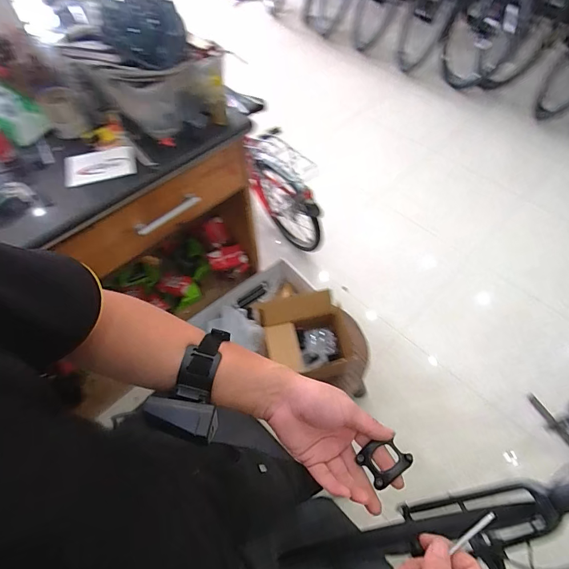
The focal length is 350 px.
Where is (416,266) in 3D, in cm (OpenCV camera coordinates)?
(67.3, -8.9, 178.7)

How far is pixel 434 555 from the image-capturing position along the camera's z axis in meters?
0.292

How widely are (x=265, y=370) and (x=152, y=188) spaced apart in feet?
2.145

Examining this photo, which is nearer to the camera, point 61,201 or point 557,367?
point 61,201

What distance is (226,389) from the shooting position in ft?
1.175

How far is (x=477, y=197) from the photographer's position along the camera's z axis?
6.738 feet

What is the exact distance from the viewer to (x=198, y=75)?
86.5 centimetres

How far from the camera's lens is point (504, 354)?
148.6 centimetres

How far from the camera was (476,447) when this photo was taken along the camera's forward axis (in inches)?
49.18

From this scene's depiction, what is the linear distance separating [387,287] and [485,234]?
681 mm

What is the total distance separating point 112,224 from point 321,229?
897mm

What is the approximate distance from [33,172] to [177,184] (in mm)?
332

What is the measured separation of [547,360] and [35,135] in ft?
6.396

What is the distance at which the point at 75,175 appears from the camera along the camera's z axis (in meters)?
0.834

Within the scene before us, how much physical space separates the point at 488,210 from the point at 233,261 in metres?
1.531

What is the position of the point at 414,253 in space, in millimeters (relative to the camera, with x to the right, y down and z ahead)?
(685, -165, 1853)

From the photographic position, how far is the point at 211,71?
2.707 feet

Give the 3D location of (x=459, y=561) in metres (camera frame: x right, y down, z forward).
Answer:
(0.151, 0.239, 0.299)

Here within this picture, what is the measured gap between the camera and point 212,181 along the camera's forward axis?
103.6 centimetres

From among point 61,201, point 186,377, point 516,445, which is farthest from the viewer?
point 516,445

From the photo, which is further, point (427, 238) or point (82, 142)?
point (427, 238)

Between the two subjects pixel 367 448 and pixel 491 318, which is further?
pixel 491 318

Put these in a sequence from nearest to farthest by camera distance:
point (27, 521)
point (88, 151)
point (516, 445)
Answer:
point (27, 521) → point (88, 151) → point (516, 445)
